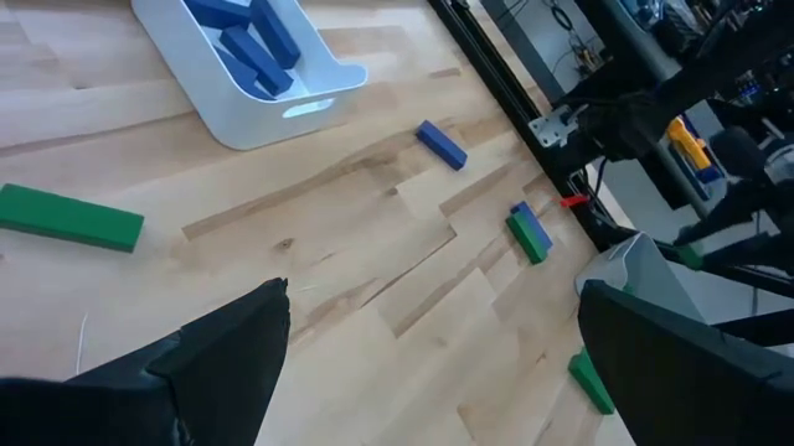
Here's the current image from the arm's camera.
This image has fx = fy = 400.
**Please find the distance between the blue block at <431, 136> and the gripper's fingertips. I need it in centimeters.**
around 42.5cm

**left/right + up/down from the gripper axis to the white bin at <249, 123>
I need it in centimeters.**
13.3cm left, 2.4cm up

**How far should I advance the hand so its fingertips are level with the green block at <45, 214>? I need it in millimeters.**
around 139mm

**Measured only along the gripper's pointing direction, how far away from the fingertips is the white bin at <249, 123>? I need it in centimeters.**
around 23.5cm

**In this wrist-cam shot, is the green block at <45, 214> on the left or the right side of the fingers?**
left

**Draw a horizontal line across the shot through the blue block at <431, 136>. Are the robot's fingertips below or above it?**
below

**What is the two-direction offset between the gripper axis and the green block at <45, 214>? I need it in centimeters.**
23.3cm left, 2.3cm down

